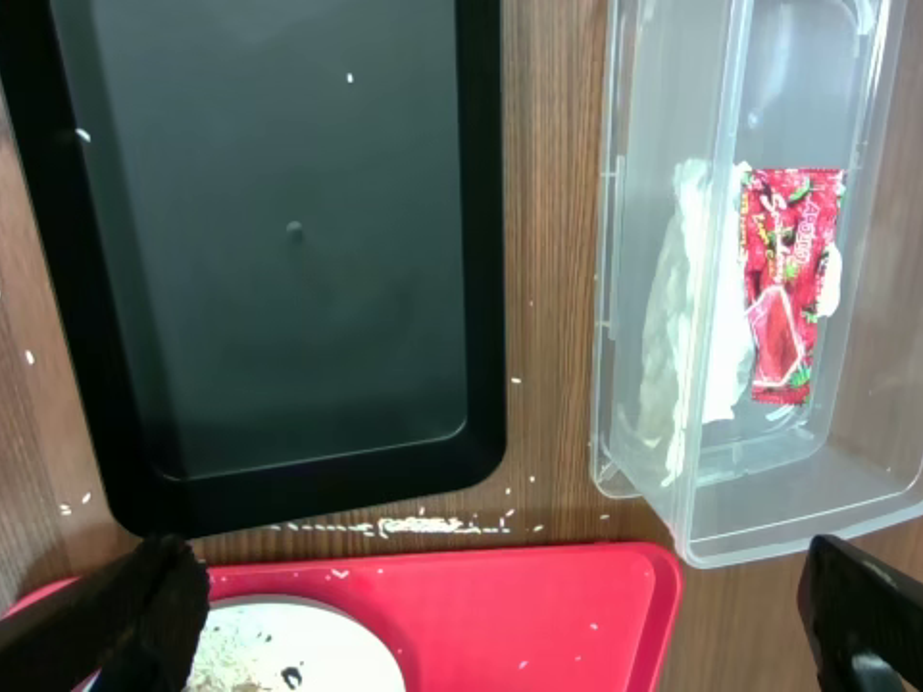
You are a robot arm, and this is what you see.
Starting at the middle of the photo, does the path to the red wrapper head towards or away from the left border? away from
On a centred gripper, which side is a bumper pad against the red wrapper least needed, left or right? left
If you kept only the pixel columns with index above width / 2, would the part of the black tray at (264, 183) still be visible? no
